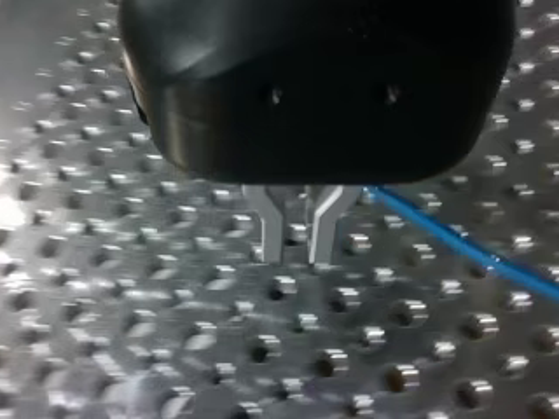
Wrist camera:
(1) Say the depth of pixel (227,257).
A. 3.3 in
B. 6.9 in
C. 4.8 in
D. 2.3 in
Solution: B
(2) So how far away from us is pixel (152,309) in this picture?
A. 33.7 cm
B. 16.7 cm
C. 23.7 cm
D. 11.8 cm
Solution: B
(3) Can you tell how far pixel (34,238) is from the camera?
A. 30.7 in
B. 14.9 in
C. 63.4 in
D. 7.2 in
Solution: D
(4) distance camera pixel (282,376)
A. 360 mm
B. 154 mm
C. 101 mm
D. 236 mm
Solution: B
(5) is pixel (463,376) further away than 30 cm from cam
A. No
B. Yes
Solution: A
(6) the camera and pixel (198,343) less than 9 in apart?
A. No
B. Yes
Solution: B
